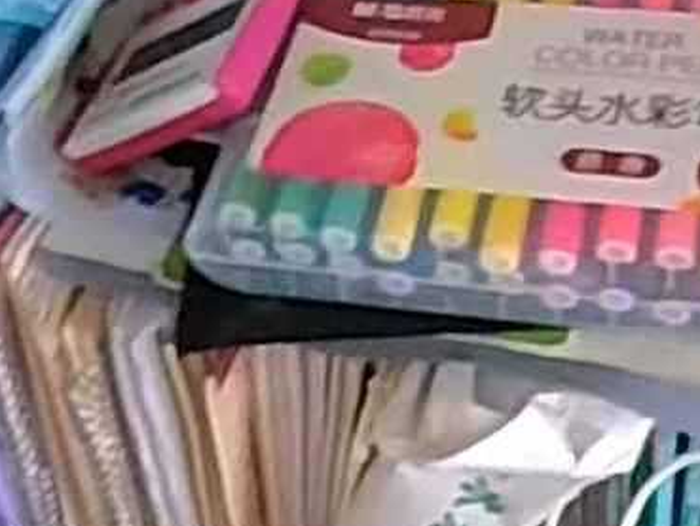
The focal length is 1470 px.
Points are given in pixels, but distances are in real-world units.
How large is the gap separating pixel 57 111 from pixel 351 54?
102mm

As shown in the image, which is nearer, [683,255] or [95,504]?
[683,255]

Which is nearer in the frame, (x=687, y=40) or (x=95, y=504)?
(x=687, y=40)

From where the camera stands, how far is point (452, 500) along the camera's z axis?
42.4 centimetres

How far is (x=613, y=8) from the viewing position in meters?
0.423

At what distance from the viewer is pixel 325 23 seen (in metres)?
0.432

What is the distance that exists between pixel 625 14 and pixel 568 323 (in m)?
0.095

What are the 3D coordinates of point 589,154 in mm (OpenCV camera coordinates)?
(63, -29, 386)

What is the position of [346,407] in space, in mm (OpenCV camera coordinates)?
(-1, 43, 449)

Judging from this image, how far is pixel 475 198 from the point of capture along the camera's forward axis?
0.391 metres

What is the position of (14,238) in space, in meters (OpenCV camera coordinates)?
(-0.103, -0.008, 0.462)

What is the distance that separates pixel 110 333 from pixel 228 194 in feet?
0.225

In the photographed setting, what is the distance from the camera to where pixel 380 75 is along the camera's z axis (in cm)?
41.6

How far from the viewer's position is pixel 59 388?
0.465 metres

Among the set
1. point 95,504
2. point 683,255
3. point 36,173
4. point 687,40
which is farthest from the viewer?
point 95,504

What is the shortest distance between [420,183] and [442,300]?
32mm

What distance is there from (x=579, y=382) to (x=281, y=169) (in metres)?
0.100

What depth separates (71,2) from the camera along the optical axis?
0.434 meters

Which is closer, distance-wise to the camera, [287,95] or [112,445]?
[287,95]

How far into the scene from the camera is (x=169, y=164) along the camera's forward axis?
46.7 centimetres

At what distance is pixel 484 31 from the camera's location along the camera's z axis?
422 millimetres

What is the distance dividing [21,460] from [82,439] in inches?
1.78

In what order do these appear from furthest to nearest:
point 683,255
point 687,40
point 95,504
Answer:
point 95,504
point 687,40
point 683,255
